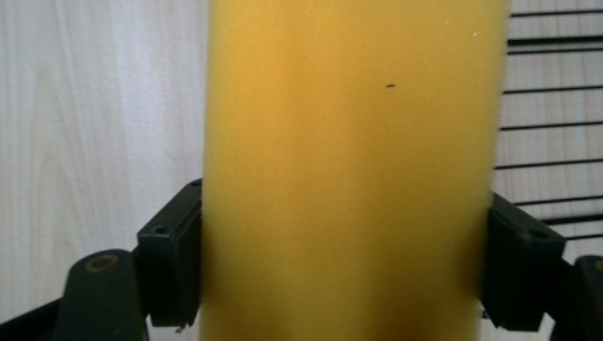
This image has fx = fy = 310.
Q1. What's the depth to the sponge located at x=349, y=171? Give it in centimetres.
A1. I'd estimate 6 centimetres.

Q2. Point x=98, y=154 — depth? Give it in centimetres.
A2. Its depth is about 16 centimetres.

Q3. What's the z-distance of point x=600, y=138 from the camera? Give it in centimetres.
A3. That's 18 centimetres.

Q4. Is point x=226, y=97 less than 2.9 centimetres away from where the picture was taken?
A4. no

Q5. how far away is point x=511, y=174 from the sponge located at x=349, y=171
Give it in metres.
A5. I get 0.16 metres.

